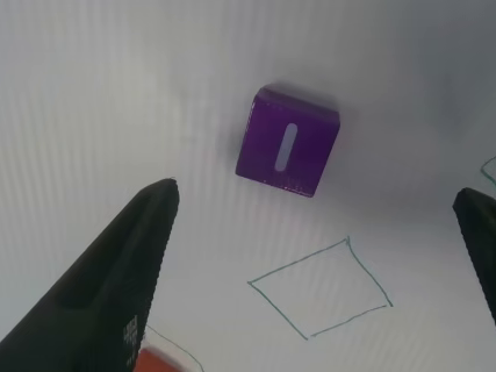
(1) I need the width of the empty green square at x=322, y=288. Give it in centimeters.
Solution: 4.9 cm.
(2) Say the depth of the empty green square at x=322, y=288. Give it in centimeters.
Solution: 17.8 cm.
